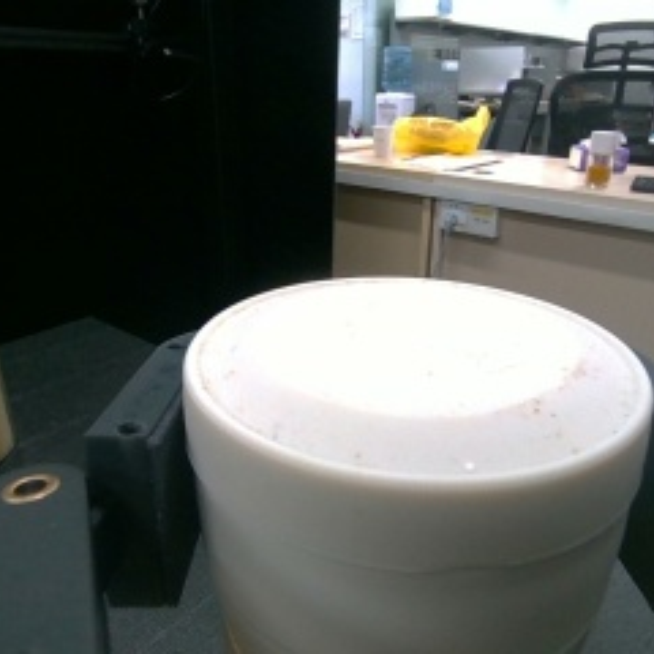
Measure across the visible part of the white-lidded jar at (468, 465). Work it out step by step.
Physical size ≈ 5.4 cm
Endpoints: (192, 465), (641, 465)
Size in pixels = 641 - 192 = 449 px
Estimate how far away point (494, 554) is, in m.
0.061
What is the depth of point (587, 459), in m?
0.062
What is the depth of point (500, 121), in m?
2.119
